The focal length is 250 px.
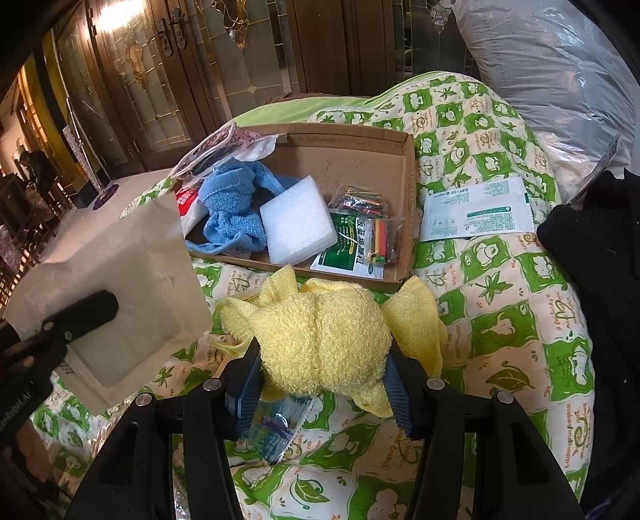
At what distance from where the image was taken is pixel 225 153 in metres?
0.24

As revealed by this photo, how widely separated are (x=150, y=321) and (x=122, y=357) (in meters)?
0.04

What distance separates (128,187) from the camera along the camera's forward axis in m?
1.52

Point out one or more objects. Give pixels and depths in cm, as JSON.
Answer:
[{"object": "white-and-green printed sachet", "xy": [476, 210], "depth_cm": 21.7}, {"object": "fluffy yellow terry towel", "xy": [324, 336], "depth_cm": 9.8}, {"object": "white foam block", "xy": [298, 224], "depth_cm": 23.7}]

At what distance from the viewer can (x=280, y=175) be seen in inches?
11.94

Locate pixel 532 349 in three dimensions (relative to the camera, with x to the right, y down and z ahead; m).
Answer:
(0.120, 0.044, 0.102)

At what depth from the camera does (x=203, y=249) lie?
217 mm

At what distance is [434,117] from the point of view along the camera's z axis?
273mm

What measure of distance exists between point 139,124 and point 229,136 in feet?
6.35

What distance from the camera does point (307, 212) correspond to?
9.34 inches

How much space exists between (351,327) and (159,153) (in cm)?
208.7

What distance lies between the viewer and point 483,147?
0.23 meters

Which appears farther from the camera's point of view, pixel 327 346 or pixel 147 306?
pixel 147 306

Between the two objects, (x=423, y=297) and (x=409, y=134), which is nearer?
(x=423, y=297)

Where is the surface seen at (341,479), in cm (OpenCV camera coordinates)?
(0.9, 11.3, 10.2)

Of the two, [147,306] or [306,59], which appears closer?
[147,306]

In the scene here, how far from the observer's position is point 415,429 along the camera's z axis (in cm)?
6.2

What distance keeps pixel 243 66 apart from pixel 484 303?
1.38m
